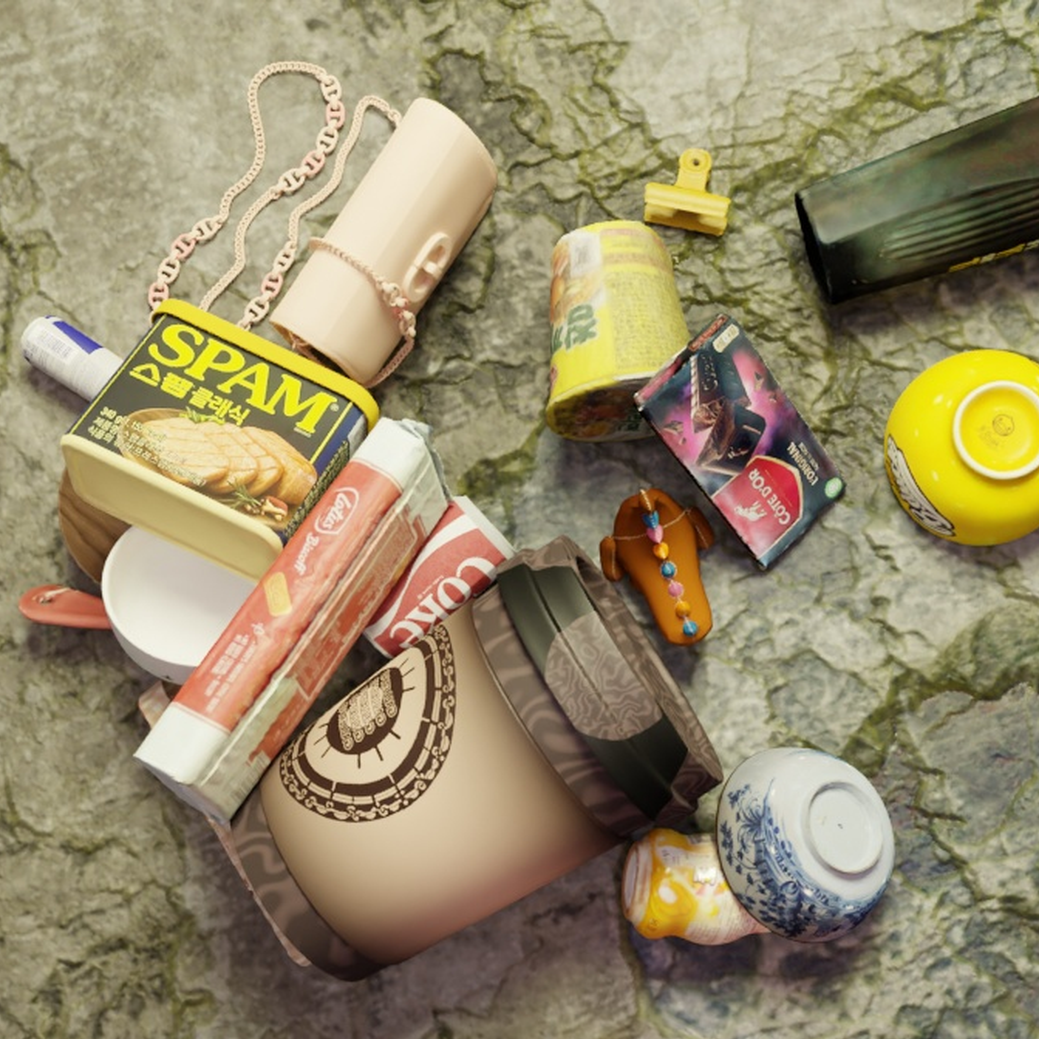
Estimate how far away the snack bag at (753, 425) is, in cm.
81.4
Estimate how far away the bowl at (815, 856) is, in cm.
79.8
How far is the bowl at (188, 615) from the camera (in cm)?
79.9
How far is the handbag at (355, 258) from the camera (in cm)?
82.6
